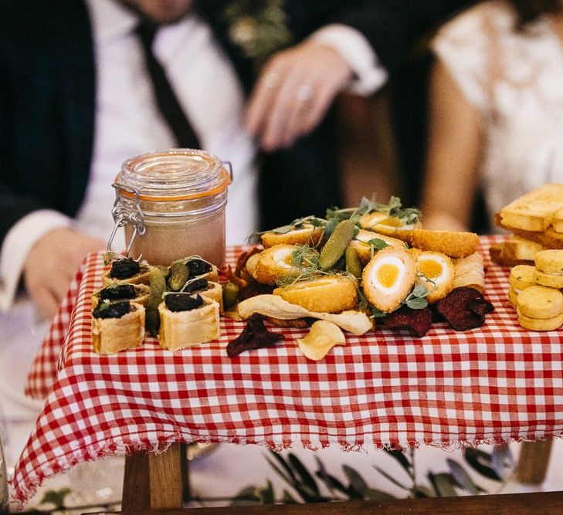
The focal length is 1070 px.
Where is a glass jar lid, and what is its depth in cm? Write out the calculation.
Position in the image: (173, 176)
Edges: (114, 181), (230, 173)
Size in the image = √((230 - 114)² + (181 - 173)²) = 116 px
Actual size ≈ 10.1 cm
Distance = focal length · actual size / size in the image = 1070 · 10.1 / 116 = 93.2 cm
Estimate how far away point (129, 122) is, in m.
1.583
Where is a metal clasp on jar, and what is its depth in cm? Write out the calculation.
Position in the image: (127, 218)
Edges: (125, 256), (130, 188)
Size in the image = √((130 - 125)² + (256 - 188)²) = 68 px
Actual size ≈ 5.9 cm
Distance = focal length · actual size / size in the image = 1070 · 5.9 / 68 = 92.8 cm
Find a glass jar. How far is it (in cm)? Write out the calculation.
Position in the image: (173, 205)
Edges: (113, 185), (224, 219)
Size in the image = √((224 - 113)² + (219 - 185)²) = 116 px
Actual size ≈ 10.0 cm
Distance = focal length · actual size / size in the image = 1070 · 10.0 / 116 = 92.2 cm
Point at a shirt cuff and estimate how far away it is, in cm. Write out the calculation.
Position in the image: (354, 56)
Edges: (328, 25), (378, 88)
Size in the image = √((378 - 328)² + (88 - 25)²) = 80 px
Actual size ≈ 11.6 cm
Distance = focal length · actual size / size in the image = 1070 · 11.6 / 80 = 155.2 cm
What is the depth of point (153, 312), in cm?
86.5
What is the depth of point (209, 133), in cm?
163.1
